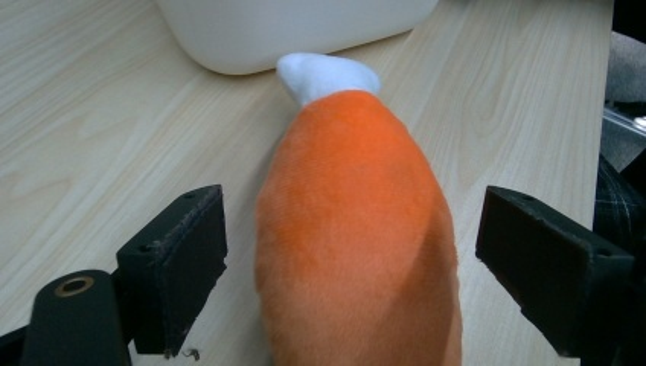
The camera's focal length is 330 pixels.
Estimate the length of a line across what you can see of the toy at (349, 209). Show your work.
Physical span ≈ 6.9 cm
Edge pixels: (256, 209), (448, 209)
Span in pixels = 448 - 256 = 192 px
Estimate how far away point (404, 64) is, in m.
0.212
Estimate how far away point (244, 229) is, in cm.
15.0
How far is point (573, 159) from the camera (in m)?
0.193
